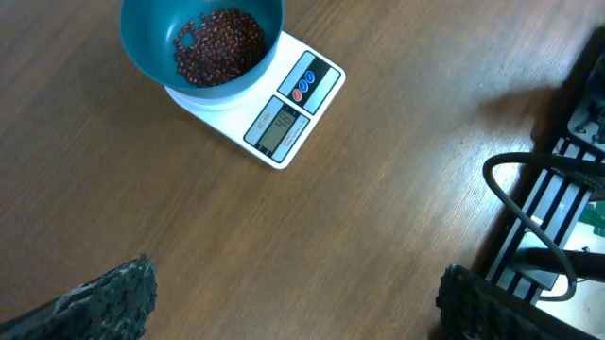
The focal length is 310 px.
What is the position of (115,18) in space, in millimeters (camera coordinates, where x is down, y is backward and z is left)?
(-215, -427, 263)

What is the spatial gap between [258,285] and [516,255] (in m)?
0.30

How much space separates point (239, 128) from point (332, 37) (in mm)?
182

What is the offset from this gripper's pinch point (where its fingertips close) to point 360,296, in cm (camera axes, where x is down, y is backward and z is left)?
(11.3, -26.3, -6.8)

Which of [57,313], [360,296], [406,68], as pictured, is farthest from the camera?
[406,68]

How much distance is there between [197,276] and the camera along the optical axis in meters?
0.36

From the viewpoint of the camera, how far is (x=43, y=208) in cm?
37.9

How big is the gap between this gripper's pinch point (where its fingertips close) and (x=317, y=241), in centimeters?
28.0

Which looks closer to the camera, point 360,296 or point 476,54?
point 360,296

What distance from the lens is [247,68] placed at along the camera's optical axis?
36.1cm

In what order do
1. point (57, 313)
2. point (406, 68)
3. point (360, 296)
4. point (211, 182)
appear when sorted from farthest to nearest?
point (406, 68), point (211, 182), point (360, 296), point (57, 313)

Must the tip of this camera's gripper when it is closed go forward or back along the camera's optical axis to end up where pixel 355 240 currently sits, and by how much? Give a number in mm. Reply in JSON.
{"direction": "forward", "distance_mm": 275}

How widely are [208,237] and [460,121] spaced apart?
35.2cm

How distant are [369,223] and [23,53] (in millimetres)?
519

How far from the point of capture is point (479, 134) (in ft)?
1.29

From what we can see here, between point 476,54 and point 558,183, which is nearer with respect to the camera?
point 558,183

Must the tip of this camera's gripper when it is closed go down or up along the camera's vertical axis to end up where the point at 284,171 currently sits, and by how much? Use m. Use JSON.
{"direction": "up", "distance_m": 0.033}

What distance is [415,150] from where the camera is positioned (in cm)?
39.0

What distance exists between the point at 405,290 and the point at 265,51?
329 mm

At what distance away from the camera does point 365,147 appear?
39.0 centimetres

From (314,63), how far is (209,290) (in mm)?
305

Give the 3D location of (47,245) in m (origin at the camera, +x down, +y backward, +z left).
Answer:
(0.091, -0.370, 0.311)

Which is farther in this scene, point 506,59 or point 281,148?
point 506,59

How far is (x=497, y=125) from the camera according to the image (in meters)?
0.40

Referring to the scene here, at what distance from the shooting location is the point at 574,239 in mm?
365

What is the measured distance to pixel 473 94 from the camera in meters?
0.40

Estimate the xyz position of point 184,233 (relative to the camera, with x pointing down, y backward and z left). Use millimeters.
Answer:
(77, -372, 144)
